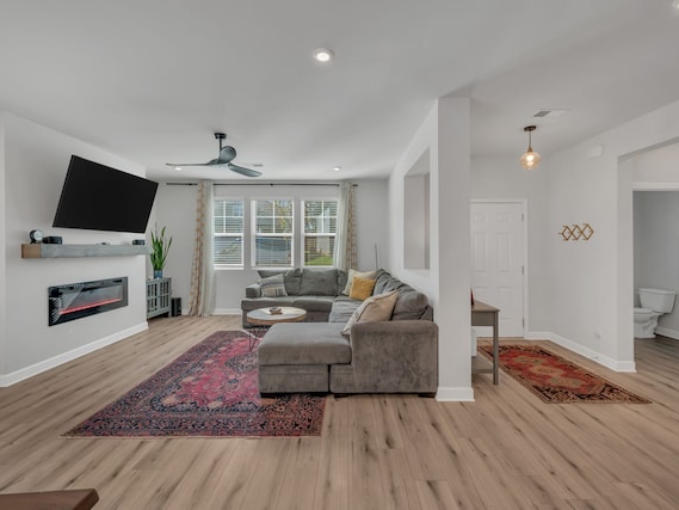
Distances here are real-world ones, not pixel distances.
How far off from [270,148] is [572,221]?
4.09 meters

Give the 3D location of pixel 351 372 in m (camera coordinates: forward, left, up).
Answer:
(3.04, -0.11, -1.04)

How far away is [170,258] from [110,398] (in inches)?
162

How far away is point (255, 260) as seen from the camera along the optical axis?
6.89m

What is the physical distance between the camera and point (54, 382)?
3.43 m

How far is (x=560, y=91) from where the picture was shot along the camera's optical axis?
2877 millimetres

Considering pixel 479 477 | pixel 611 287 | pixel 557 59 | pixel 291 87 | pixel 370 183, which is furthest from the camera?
pixel 370 183

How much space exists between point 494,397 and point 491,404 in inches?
6.7

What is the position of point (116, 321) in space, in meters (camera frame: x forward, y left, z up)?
(4.92, 3.19, -0.95)

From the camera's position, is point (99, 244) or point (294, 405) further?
point (99, 244)

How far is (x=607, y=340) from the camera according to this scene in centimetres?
385

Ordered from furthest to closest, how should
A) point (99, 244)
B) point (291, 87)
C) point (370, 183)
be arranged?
1. point (370, 183)
2. point (99, 244)
3. point (291, 87)

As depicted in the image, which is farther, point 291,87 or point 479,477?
point 291,87

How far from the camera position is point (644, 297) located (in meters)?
5.17

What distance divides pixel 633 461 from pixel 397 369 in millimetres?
1627

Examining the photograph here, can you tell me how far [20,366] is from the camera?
3.53 m

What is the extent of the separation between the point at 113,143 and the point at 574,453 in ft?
18.5

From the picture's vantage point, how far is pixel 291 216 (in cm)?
688

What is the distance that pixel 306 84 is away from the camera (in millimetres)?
2775

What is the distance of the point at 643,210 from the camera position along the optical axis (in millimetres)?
5467

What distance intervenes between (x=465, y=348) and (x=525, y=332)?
2.53 meters

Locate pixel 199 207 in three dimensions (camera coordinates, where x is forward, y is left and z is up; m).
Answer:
(6.59, 2.68, 0.92)
